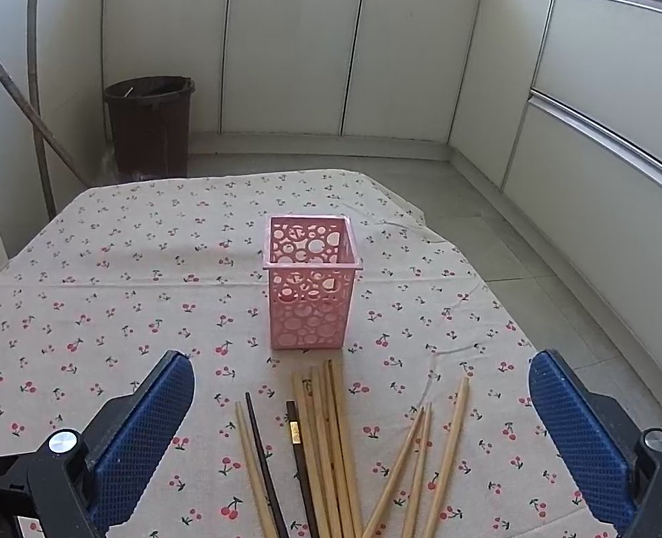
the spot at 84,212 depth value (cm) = 52.1
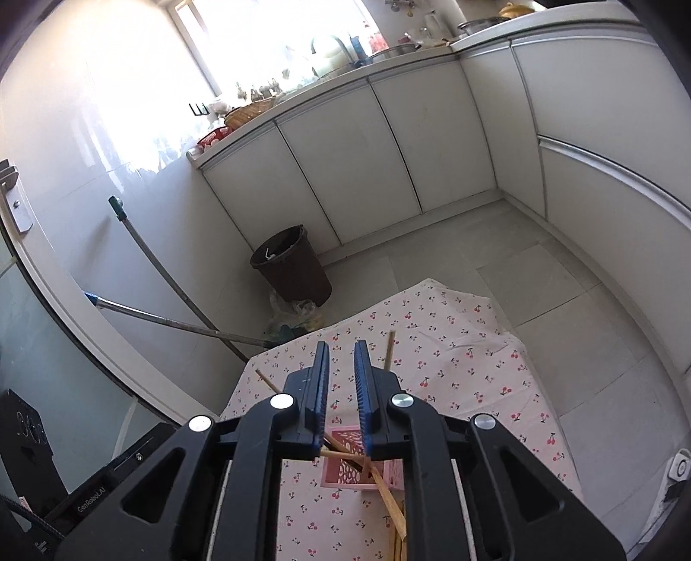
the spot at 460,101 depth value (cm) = 81.0
